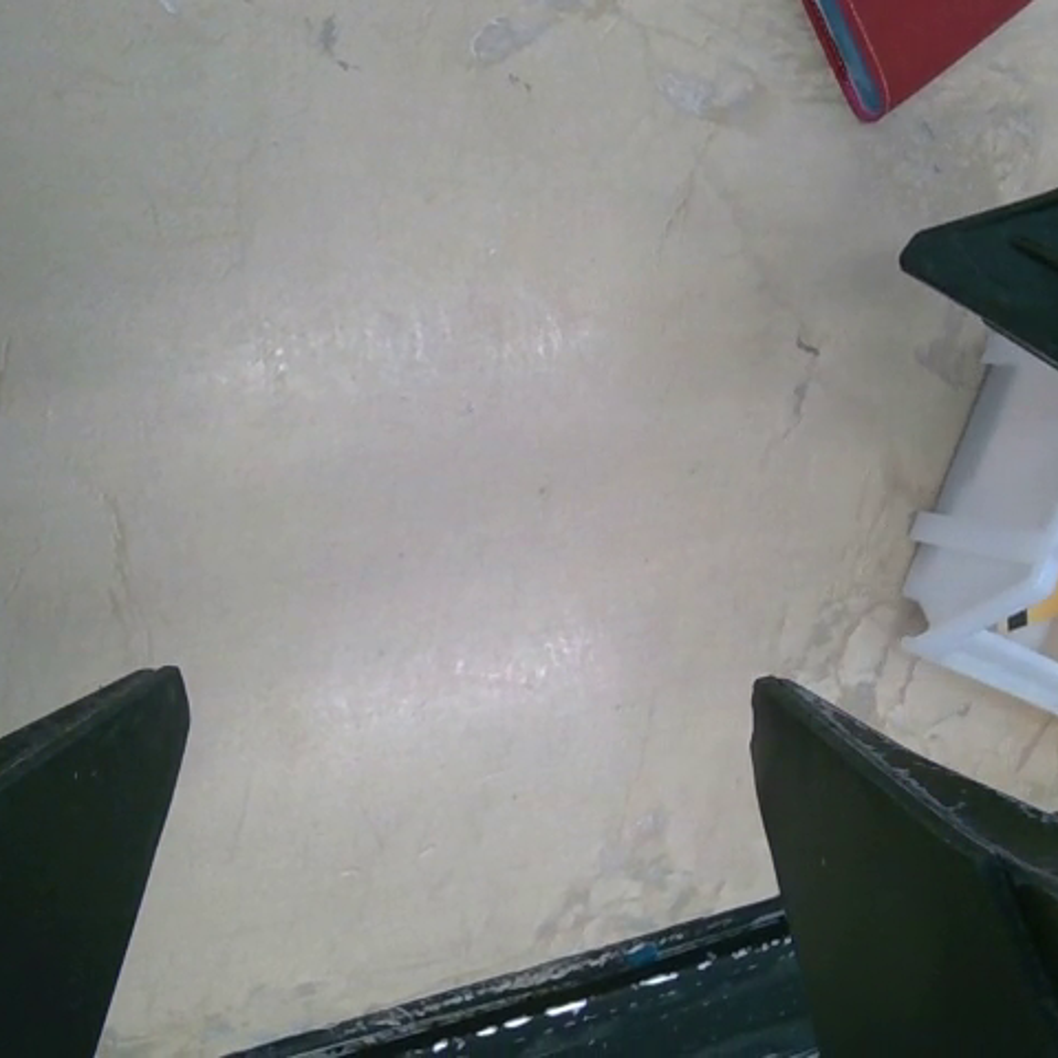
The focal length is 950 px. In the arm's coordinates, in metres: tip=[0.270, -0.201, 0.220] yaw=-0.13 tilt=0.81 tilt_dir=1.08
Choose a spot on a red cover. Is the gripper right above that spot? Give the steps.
Red cover: at (918, 54)
Spot straight below the gripper: (286, 551)
Error right in the image: about 0.255 m
Error up in the image: about 0.201 m
Image right, in the arm's axes = (cos(yaw), sin(yaw)) = (cos(-0.13), sin(-0.13)) = (0.992, -0.130)
Image up, in the arm's axes = (-sin(yaw), cos(yaw)) = (0.130, 0.992)
Move = error right * image right + error up * image up = 0.255 * (0.992, -0.130) + 0.201 * (0.130, 0.992) = (0.279, 0.166) m
Target = tip + move = (0.270, -0.201) + (0.279, 0.166) = (0.549, -0.035) m
Distance to move = sqrt(0.279^2 + 0.166^2) = 0.325 m
Lined up (within 0.02 m)? 0.325 >= 0.02, so no
